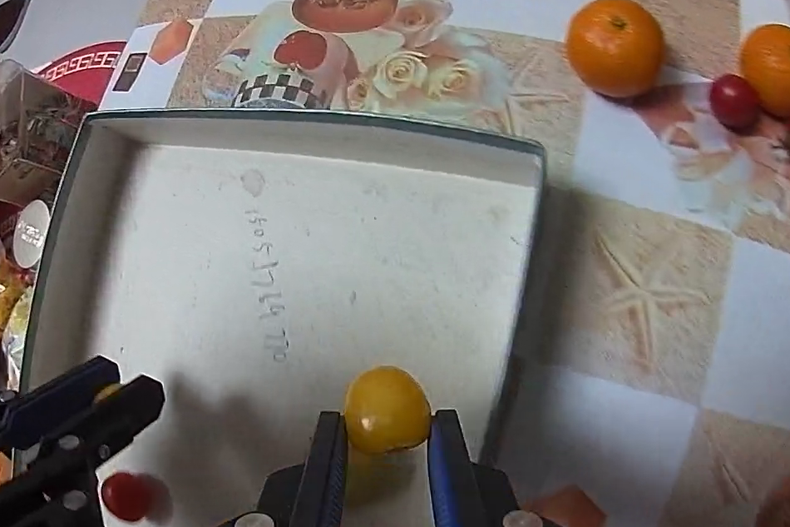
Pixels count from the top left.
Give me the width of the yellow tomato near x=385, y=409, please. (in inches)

0.8

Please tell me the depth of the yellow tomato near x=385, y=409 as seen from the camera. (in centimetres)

11.3

